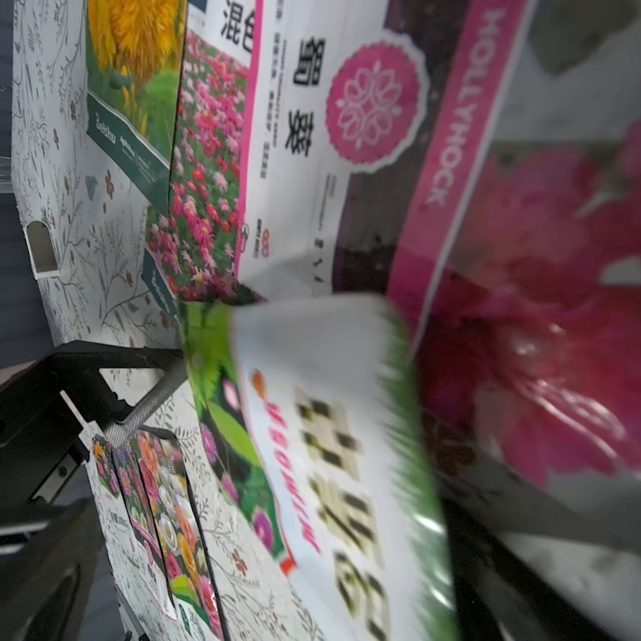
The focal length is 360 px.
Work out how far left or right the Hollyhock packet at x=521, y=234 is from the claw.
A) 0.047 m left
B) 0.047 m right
B
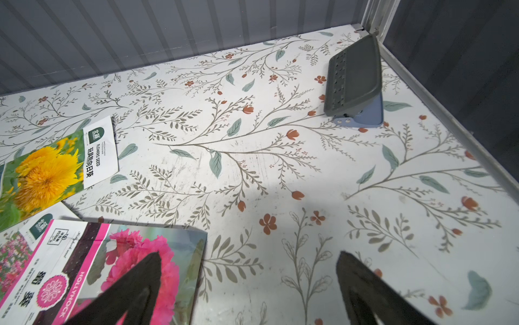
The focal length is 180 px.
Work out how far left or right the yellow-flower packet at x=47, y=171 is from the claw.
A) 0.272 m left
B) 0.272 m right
A
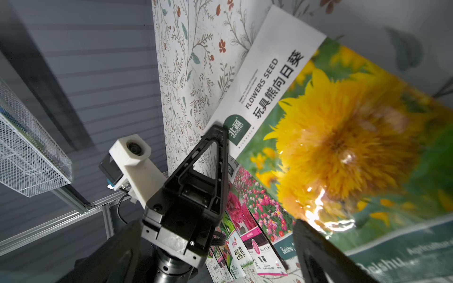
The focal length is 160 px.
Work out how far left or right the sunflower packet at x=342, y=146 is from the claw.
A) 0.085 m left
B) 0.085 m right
B
